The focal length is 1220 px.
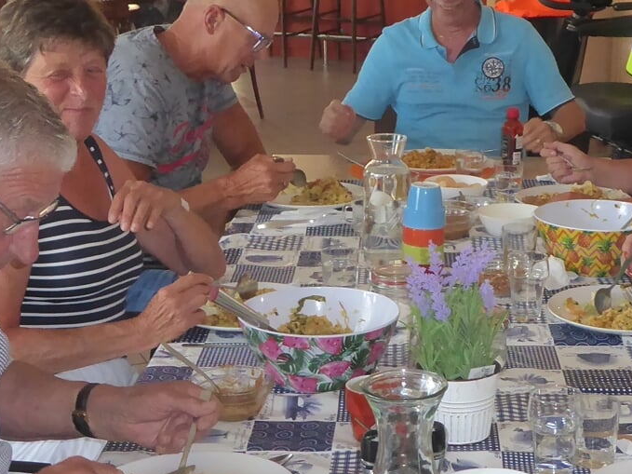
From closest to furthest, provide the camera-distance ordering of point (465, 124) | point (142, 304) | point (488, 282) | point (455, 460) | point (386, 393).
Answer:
point (386, 393) < point (455, 460) < point (488, 282) < point (142, 304) < point (465, 124)

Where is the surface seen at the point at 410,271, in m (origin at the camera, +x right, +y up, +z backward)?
(0.18, -0.06, -2.29)

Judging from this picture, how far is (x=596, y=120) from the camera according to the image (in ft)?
17.6

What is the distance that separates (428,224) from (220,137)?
134 centimetres

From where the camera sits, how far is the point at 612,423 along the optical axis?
1.76m

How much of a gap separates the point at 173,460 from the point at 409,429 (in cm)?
52

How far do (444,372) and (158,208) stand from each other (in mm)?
982

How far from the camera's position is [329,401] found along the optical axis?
1992mm

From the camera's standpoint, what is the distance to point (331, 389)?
1998 mm

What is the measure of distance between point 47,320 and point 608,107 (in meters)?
3.41

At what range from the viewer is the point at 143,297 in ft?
9.74

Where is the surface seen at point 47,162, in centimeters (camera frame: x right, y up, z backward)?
(-36, 10, -168)

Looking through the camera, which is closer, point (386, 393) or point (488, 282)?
point (386, 393)

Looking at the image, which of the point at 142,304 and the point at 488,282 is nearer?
the point at 488,282

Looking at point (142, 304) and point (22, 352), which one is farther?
point (142, 304)

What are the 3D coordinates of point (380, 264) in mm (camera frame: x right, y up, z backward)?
(136, -55, -2546)

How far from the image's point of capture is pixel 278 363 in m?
1.97

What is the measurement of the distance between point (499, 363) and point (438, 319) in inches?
7.5

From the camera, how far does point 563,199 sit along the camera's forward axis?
2861mm

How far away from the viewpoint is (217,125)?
362 centimetres

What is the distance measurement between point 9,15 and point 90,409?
963mm

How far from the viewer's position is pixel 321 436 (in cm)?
186

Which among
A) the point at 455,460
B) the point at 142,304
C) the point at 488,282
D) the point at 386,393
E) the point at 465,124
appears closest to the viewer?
the point at 386,393
